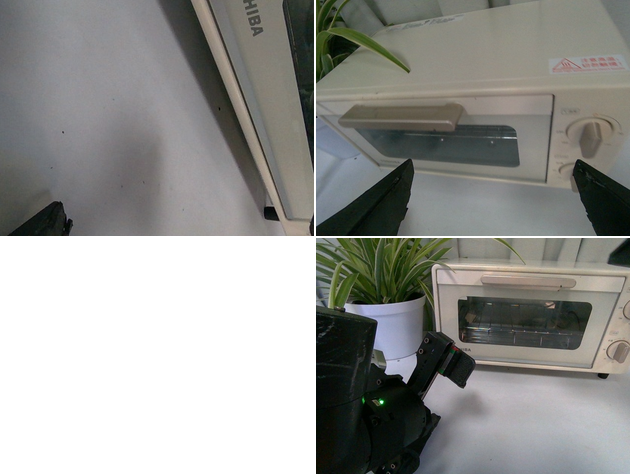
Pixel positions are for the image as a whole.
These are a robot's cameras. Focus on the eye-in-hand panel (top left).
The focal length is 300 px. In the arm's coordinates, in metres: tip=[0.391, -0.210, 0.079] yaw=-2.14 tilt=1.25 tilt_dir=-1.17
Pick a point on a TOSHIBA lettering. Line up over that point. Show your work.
TOSHIBA lettering: at (247, 2)
Going straight down, the gripper lands at: (85, 230)
Error right in the image ≈ 0.031 m
Error up in the image ≈ 0.117 m
Image right, in the arm's axes = (cos(yaw), sin(yaw)) = (cos(-2.14), sin(-2.14)) = (-0.539, -0.842)
Image up, in the arm's axes = (-sin(yaw), cos(yaw)) = (0.842, -0.539)
Move = error right · image right + error up · image up = 0.031 · (-0.539, -0.842) + 0.117 · (0.842, -0.539) = (0.082, -0.089) m
Target = tip + move = (0.391, -0.210) + (0.082, -0.089) = (0.473, -0.299) m
Distance to move = √(0.082² + (-0.089)²) = 0.121 m
Lined up already (within 0.02 m)? 0.121 ≥ 0.02, so no
